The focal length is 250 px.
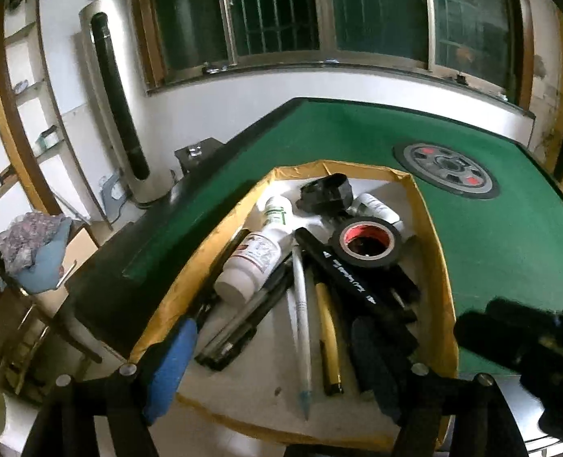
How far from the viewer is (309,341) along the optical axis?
6.27 inches

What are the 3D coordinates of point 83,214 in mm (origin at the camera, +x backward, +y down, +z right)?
(-1486, -147, -1516)

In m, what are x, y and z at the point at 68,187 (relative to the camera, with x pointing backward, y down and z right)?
(-1.323, -0.346, -1.540)

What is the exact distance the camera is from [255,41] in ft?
4.485

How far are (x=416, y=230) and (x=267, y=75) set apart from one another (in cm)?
147.2

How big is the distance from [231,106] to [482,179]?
153.6 centimetres

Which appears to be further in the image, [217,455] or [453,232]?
[217,455]

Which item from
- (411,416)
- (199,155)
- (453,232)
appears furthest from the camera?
(199,155)

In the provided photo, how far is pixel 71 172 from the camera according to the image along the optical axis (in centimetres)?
129.6

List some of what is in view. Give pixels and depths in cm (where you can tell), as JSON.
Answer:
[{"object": "tall white tower fan", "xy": [118, 98], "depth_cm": 122.7}, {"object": "cluttered side stand", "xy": [33, 244]}, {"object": "black bar", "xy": [352, 279], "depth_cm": 17.1}]

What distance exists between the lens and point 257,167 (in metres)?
0.408

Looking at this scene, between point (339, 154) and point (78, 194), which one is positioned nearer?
point (339, 154)

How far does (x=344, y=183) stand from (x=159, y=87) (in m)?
1.896

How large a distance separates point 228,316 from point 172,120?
189.6 centimetres

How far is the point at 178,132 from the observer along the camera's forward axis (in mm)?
1714

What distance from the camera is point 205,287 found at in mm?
197

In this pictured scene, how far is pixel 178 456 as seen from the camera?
0.561 meters

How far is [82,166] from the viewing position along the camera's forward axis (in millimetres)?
1382
